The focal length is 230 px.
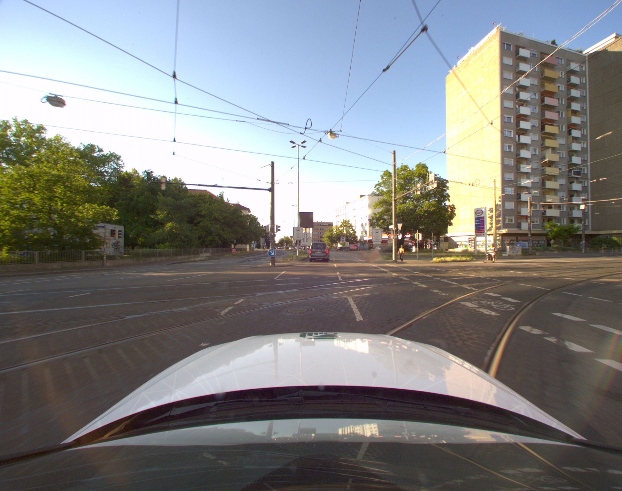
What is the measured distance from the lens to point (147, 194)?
1579 inches

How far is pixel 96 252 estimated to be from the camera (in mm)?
19935

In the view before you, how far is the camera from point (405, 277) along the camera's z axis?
11843 mm

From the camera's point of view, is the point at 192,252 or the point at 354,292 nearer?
the point at 354,292

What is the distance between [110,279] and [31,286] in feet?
8.62

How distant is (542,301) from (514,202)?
50.6m

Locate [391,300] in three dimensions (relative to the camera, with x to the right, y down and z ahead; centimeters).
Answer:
(216, 158, 662)

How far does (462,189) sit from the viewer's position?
171 feet

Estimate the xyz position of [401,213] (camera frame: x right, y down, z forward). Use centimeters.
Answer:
(1303, -452, 3522)

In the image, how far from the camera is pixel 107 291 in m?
8.38

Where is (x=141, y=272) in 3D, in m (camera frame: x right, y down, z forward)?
(-11.40, 1.86, 15.26)

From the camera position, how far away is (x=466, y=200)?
51.1m

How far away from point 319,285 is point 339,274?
4198 mm

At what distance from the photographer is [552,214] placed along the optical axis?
46.0 metres

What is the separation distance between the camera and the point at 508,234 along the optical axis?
43.6 meters

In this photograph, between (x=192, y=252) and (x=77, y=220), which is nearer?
(x=77, y=220)

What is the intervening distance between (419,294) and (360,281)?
3.00 meters

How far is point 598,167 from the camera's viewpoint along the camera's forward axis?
161 feet

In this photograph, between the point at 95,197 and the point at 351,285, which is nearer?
the point at 351,285

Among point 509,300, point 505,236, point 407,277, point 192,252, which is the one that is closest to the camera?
point 509,300

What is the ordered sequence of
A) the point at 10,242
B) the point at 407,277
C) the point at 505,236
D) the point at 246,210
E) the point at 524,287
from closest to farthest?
1. the point at 524,287
2. the point at 407,277
3. the point at 10,242
4. the point at 505,236
5. the point at 246,210

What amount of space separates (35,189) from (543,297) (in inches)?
1164

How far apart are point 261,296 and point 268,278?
439cm
